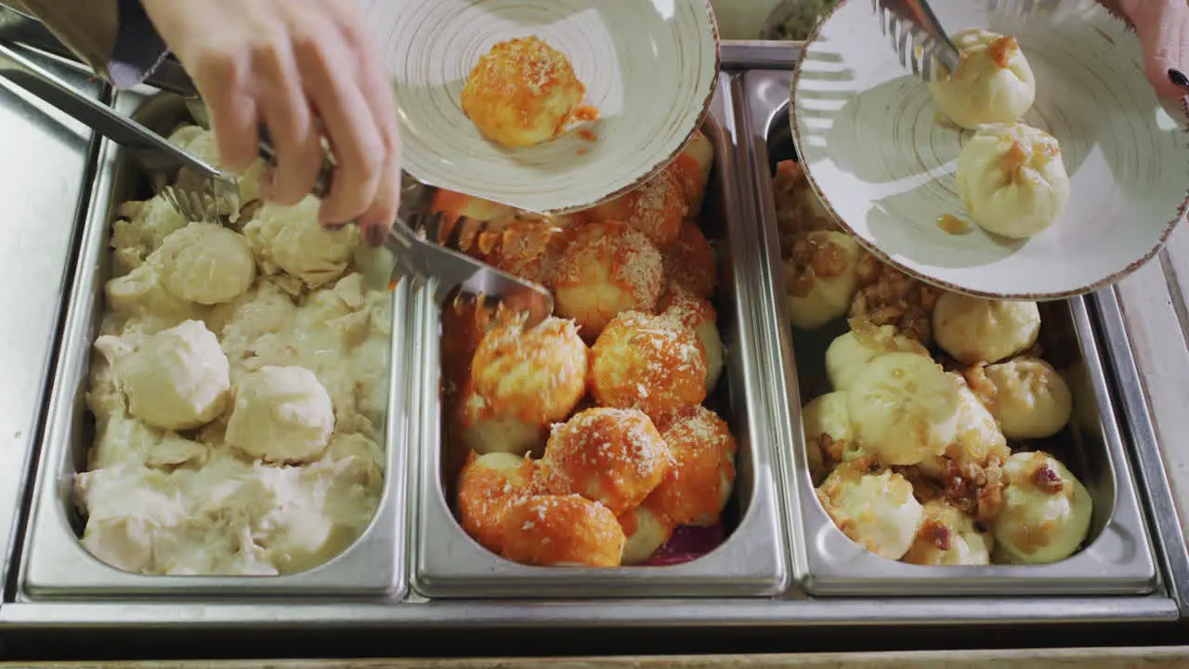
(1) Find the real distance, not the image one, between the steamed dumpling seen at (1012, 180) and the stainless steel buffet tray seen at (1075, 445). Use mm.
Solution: 147 millimeters
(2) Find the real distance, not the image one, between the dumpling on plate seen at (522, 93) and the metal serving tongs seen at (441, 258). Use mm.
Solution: 111 millimeters
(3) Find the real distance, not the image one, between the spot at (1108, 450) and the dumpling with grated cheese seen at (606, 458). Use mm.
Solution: 253 millimeters
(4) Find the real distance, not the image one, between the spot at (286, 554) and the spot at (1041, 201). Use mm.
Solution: 392 millimeters
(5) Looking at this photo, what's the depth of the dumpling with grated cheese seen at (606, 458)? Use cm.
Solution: 55.9 centimeters
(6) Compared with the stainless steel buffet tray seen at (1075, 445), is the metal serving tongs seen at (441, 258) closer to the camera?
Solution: yes
